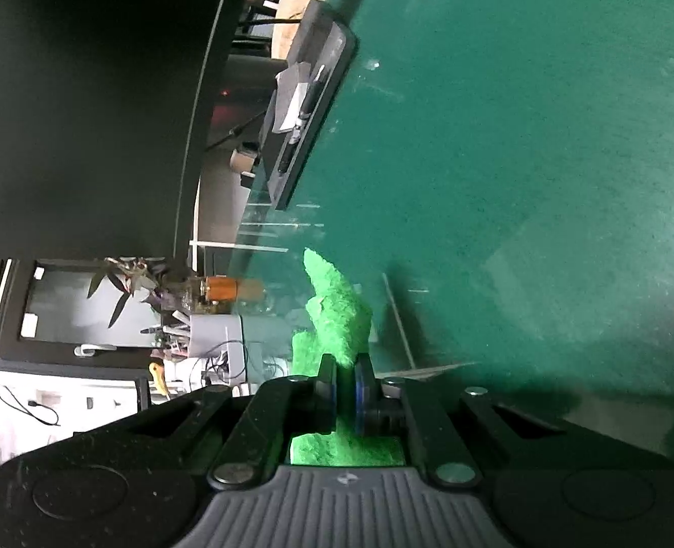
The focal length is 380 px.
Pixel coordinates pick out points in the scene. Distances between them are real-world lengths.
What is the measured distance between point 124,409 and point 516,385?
1.044 m

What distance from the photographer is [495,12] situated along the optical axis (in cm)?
14.5

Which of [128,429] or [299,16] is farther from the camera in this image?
[299,16]

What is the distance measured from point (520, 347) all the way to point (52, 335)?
1411mm

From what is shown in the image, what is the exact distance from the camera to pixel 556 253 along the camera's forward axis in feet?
0.411

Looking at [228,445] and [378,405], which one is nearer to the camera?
[228,445]

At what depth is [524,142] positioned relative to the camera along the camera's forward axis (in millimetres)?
139

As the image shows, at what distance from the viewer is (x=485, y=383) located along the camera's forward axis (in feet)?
0.506

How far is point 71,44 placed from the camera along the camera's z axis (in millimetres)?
229

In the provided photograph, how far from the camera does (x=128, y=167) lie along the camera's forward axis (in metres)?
0.367

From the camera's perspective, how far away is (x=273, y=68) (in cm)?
40.0

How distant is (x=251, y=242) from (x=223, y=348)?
0.184 meters

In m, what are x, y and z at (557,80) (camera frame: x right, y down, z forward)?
(0.089, -0.079, 0.120)

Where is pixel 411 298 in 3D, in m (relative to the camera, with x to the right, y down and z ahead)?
(0.042, 0.014, 0.209)

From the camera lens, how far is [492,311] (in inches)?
6.09

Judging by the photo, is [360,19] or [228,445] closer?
[228,445]

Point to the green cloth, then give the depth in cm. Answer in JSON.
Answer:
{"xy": [341, 316], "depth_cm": 14.9}

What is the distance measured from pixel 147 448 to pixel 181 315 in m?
0.577
